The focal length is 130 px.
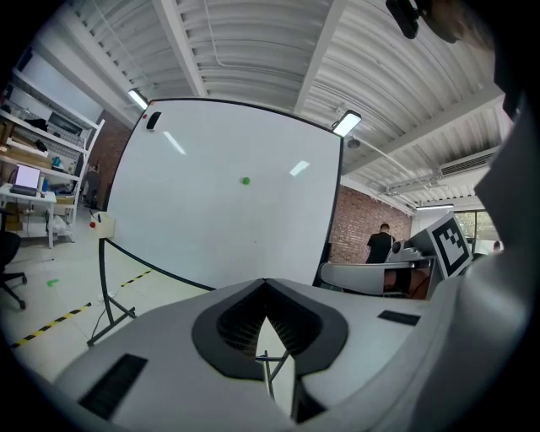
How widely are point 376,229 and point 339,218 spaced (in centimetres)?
153.0

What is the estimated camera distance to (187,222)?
0.482 m

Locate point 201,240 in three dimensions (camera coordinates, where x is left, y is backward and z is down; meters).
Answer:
(0.283, -0.488, 0.108)

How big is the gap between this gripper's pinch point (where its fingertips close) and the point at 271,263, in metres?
0.443

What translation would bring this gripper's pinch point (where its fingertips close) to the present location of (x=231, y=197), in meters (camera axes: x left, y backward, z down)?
(0.164, -0.400, -0.127)

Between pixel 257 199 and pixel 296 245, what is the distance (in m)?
0.258

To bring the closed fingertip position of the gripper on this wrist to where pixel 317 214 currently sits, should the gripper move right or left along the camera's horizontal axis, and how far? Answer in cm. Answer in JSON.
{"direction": "right", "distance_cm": 21.1}

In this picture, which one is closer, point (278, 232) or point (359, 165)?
point (278, 232)

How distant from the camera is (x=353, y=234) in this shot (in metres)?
3.152

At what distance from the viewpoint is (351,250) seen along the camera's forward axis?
311.6 centimetres

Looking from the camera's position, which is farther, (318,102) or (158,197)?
(318,102)

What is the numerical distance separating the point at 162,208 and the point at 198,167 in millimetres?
246

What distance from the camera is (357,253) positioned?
3133mm

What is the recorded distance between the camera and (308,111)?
1.694m

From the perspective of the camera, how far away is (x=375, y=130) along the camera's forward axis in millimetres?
1565

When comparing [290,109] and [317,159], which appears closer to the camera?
[317,159]

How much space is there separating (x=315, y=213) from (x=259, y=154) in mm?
366

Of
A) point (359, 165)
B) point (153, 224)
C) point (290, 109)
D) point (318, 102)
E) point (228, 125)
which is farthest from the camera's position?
point (359, 165)

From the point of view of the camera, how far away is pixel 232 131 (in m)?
0.519

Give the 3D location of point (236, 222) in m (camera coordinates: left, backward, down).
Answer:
(0.133, -0.510, 0.030)

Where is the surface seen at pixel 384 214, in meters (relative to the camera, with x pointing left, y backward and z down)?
(-3.762, -3.345, -0.006)

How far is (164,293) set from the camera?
1.010 metres

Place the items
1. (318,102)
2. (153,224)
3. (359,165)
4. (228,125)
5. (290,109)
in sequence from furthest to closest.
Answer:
(359,165)
(290,109)
(318,102)
(228,125)
(153,224)

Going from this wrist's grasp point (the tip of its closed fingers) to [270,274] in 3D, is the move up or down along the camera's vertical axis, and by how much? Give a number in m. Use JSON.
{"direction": "down", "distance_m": 0.207}

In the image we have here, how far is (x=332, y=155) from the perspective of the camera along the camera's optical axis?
58.1 centimetres

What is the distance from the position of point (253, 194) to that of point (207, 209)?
203 millimetres

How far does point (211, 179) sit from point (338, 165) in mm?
614
